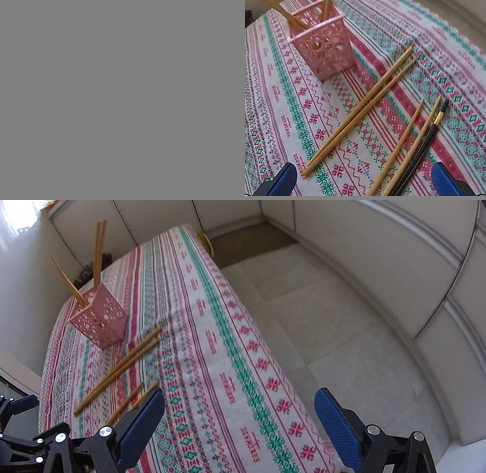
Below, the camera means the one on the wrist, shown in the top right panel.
How far back from the spot at (371, 121) is the spot at (470, 19) along the optical axis? No need to be exact. Approx. 0.46 m.
How far back from the black chopsticks seen at (408, 168) is the pink perforated holder seen at (324, 47) along the optical axis? No need to be exact. Approx. 0.03 m.
How far back from the spot at (413, 175) is the spot at (385, 20) along the optical axis? No need to be exact. Approx. 0.13 m.
how far away is the spot at (317, 43) from the camera in this shot
No need to be exact. Approx. 0.20 m.
